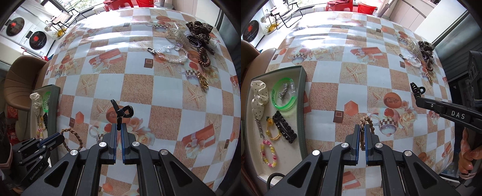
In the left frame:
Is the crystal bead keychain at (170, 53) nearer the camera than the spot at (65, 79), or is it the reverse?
crystal bead keychain at (170, 53)
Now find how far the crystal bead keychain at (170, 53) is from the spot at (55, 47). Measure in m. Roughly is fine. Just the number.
2.30
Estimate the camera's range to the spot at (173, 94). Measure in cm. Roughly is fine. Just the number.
17
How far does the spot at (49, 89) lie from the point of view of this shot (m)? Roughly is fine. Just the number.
0.27
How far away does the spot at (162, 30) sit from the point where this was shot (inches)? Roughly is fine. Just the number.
7
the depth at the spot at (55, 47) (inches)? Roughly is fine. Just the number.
58
